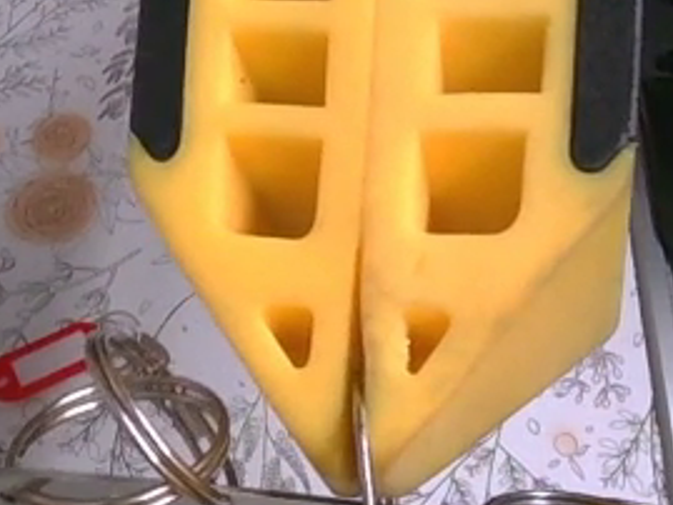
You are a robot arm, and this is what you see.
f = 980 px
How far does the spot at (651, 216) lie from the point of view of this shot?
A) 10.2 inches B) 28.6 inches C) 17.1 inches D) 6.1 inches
C)

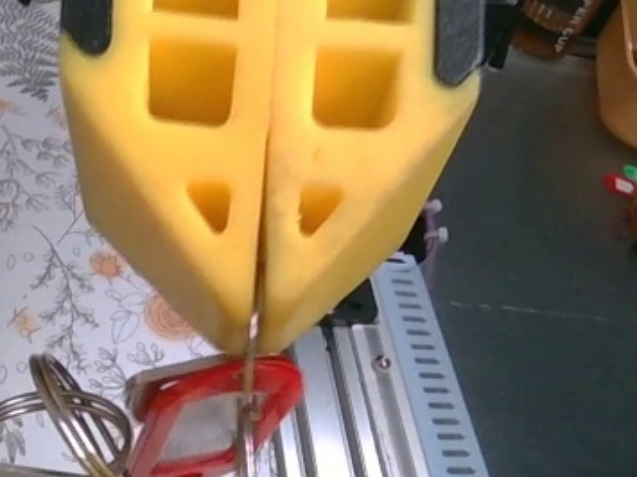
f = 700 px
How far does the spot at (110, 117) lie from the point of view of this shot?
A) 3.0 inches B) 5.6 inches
A)

